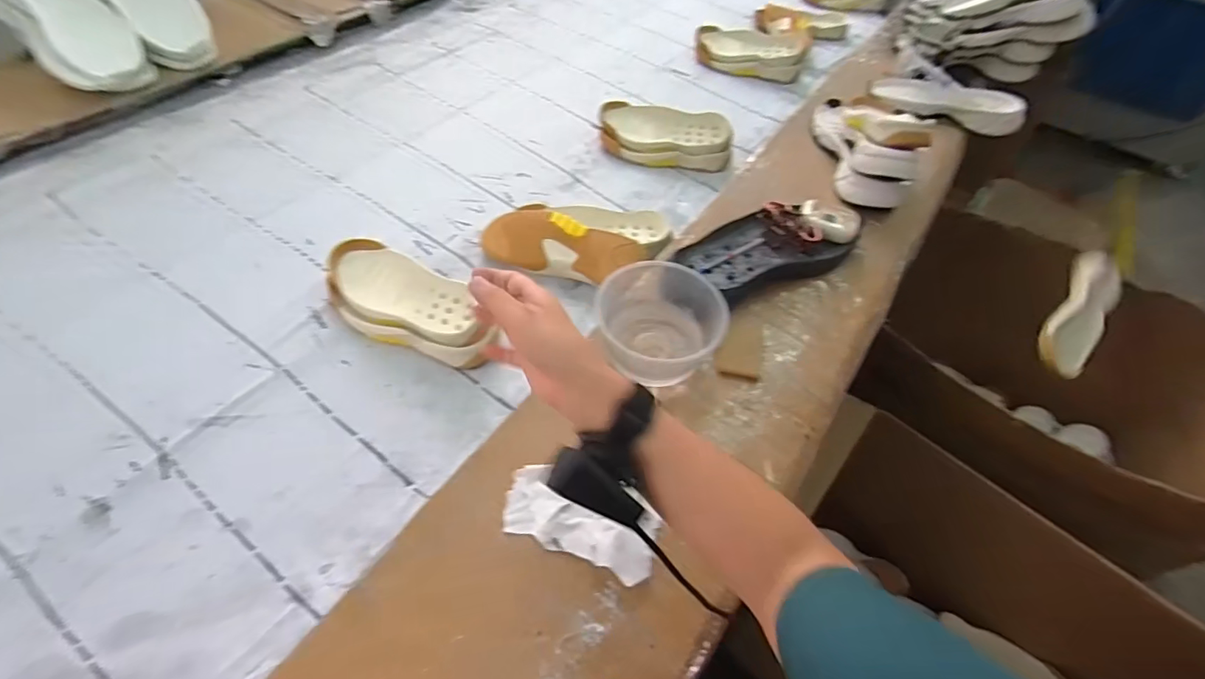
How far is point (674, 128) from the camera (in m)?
0.837
